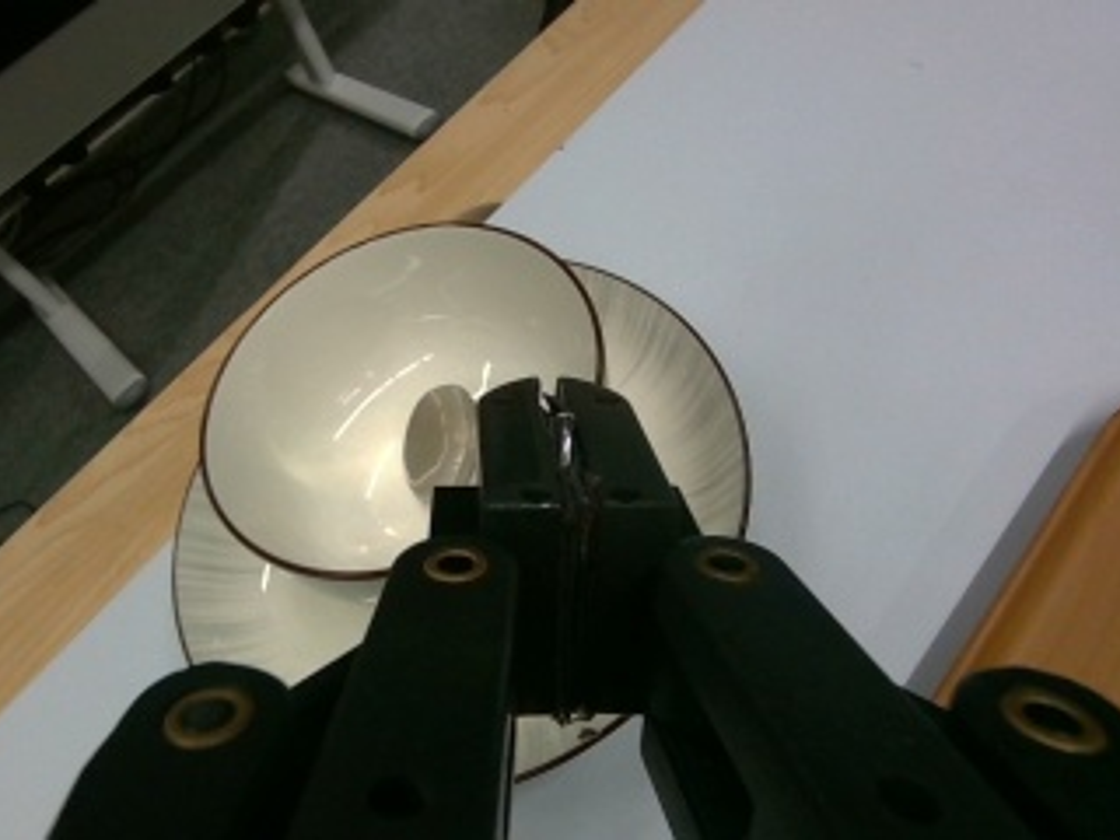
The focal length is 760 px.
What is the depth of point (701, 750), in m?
0.072
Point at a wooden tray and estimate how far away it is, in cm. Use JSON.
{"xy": [1100, 617], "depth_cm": 18.1}
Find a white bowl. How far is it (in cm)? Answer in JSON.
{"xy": [442, 306], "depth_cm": 23.7}
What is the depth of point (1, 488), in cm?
133.8
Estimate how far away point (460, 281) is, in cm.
23.1
